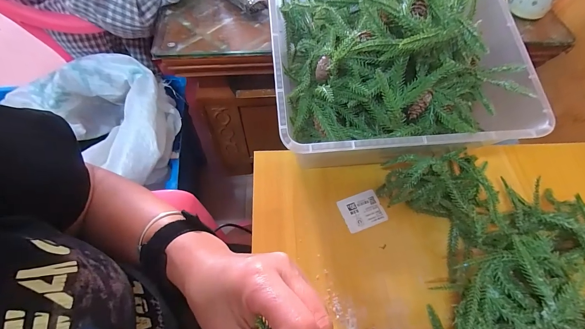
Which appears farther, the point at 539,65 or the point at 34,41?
the point at 34,41

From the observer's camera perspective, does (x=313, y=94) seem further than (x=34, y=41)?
No

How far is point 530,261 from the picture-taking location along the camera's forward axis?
28.1cm

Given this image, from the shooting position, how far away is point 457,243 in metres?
0.37

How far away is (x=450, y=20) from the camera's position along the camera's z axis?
0.29 m

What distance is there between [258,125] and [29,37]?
1.53 meters

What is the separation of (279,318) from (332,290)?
22.8 centimetres

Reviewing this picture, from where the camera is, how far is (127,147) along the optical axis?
0.57 meters

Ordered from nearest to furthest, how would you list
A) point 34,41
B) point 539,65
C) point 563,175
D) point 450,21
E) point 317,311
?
point 317,311, point 450,21, point 563,175, point 539,65, point 34,41

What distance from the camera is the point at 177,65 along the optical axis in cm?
51.8

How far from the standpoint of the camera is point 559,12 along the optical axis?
0.56 meters

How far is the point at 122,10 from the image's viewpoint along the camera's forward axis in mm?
532

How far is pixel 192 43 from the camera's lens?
1.661 feet

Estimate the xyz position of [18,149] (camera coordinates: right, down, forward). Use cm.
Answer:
(-23.7, -1.3, 24.3)

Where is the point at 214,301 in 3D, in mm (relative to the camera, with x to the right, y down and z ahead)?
(-47, 82, 169)

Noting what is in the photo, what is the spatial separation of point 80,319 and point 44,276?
35mm

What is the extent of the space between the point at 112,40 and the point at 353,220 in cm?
72.1

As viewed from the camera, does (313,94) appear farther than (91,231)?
Yes

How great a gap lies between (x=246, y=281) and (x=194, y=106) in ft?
2.43

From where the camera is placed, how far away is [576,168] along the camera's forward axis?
42.5 centimetres

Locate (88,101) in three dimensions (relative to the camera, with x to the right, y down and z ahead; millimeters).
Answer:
(-534, -165, 735)

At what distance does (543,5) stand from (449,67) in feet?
1.45

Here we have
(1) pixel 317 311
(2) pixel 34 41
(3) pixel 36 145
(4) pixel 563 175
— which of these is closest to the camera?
(1) pixel 317 311
